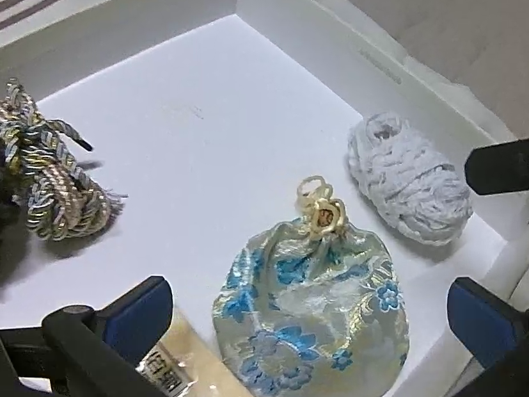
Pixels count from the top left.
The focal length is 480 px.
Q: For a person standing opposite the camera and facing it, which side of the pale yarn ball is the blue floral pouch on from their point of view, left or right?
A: right
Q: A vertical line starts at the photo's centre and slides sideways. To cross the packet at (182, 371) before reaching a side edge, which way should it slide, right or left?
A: left
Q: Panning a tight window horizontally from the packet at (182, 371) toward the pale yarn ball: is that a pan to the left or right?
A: right
